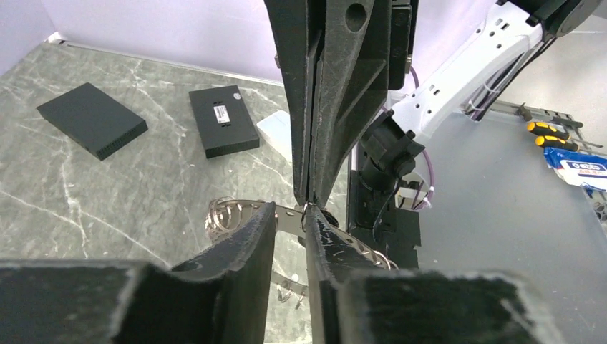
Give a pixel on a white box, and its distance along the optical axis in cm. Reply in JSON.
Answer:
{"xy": [276, 132], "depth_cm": 59.1}

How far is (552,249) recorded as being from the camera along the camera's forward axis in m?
0.55

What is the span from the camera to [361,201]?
53.7 centimetres

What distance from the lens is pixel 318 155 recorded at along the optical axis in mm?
133

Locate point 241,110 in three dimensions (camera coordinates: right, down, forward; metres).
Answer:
(-0.120, -0.124, 0.608)

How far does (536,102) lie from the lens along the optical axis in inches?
31.85

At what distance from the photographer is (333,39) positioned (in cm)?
12.1

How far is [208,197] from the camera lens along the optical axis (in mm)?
512

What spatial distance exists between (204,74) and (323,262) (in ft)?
2.30

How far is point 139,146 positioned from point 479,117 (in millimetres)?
738

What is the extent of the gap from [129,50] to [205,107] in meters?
0.32

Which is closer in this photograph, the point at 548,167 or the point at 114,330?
the point at 114,330

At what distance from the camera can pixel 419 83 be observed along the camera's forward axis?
722 mm

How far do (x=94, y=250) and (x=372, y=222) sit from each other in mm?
422

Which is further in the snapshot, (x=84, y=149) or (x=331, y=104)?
(x=84, y=149)

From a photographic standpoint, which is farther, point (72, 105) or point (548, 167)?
point (548, 167)

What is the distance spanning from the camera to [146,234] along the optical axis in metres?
0.46

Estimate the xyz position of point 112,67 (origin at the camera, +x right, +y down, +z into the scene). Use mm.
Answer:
(-414, -230, 664)
